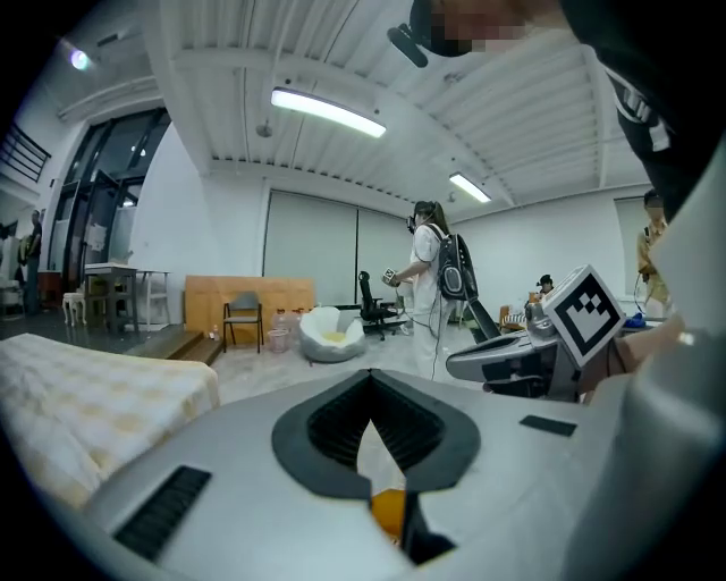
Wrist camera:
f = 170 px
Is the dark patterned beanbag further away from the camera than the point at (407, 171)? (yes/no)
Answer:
I don't see any dark patterned beanbag in this image.
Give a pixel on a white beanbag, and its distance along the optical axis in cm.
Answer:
(330, 335), 209 centimeters
